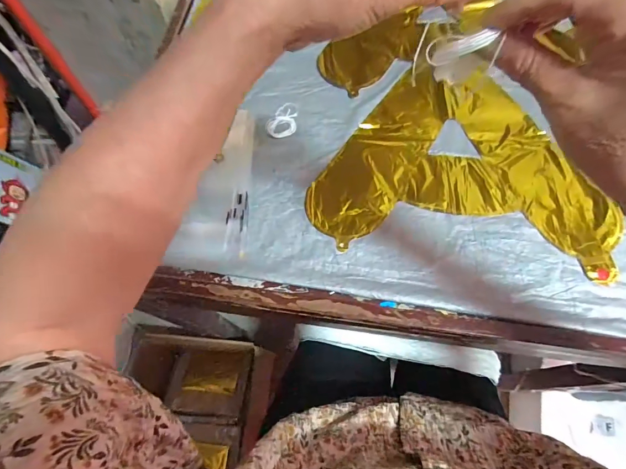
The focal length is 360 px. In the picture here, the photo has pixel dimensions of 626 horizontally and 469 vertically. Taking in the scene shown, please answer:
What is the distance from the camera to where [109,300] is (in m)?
0.229

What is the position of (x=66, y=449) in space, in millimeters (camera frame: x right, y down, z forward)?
(-110, 97, 157)

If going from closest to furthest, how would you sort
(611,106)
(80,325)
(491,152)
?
1. (611,106)
2. (80,325)
3. (491,152)

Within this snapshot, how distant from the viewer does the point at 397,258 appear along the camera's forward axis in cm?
45.3

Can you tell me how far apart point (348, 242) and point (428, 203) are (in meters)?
0.125

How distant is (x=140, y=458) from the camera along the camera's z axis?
21.4 centimetres

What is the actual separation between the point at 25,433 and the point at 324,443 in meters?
0.249

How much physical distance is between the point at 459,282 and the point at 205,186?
35.2cm

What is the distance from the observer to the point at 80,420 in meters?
0.170

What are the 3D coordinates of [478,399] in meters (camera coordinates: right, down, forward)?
(0.262, 0.260, 0.546)

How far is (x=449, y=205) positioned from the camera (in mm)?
488

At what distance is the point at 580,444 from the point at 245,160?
1.032 m

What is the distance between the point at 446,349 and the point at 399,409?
17.7cm

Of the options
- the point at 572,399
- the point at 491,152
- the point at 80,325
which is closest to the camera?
the point at 80,325

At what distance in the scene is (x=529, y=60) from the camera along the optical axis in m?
0.201

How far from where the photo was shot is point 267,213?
0.484m

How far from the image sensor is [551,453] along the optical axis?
33.7cm

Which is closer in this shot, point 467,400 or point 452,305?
point 452,305

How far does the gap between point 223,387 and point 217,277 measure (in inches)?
22.95

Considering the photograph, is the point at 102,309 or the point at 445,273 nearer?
the point at 102,309

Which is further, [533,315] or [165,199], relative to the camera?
[533,315]

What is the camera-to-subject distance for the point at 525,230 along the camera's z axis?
0.465m

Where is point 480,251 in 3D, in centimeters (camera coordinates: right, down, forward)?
(21.6, 2.3, 45.5)
